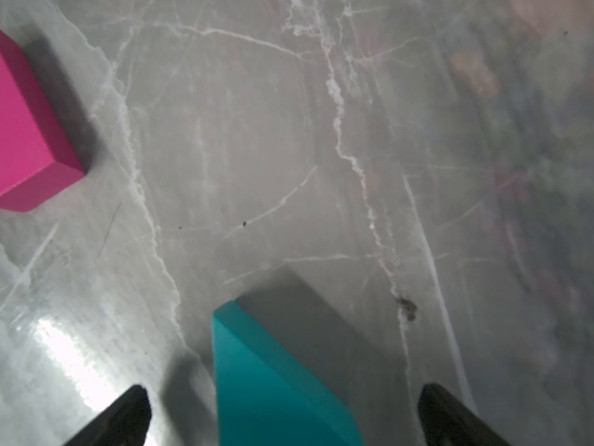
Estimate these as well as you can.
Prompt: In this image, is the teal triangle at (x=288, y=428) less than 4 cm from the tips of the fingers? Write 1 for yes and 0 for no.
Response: 1

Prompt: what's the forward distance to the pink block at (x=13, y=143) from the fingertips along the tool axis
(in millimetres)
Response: Approx. 39 mm.

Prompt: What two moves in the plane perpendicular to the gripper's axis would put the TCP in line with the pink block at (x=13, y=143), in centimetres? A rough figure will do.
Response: You'd move 10 cm to the left and 7 cm up.

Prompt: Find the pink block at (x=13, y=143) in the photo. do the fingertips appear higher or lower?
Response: In the photo, the fingertips appear lower than the pink block at (x=13, y=143).

